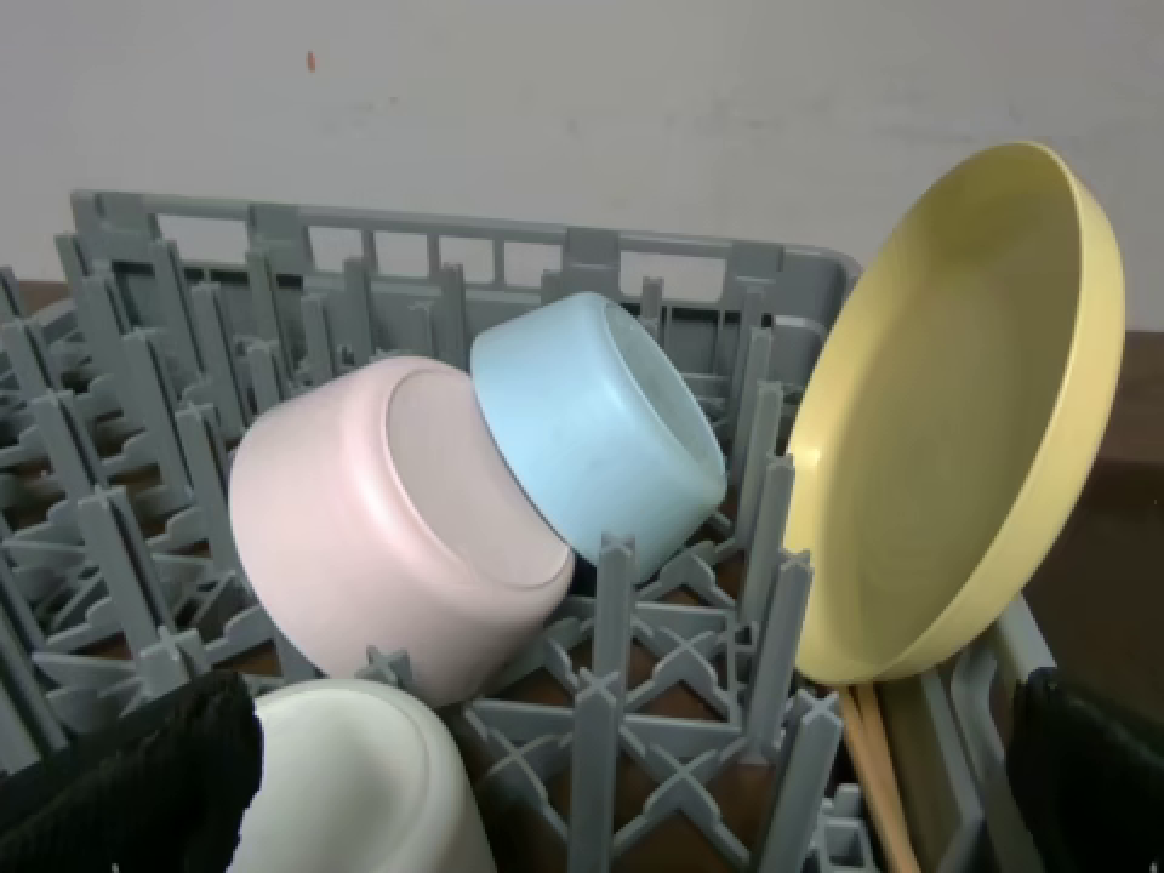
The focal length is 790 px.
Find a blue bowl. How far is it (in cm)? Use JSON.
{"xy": [600, 425], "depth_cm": 26.6}
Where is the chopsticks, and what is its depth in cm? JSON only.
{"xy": [876, 777], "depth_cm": 24.4}
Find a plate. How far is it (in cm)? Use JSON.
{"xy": [949, 415], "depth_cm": 27.3}
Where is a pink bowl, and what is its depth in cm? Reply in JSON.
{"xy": [391, 525], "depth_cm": 22.4}
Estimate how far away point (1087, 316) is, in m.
0.184
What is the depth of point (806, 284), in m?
0.449
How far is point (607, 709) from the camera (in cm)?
18.7
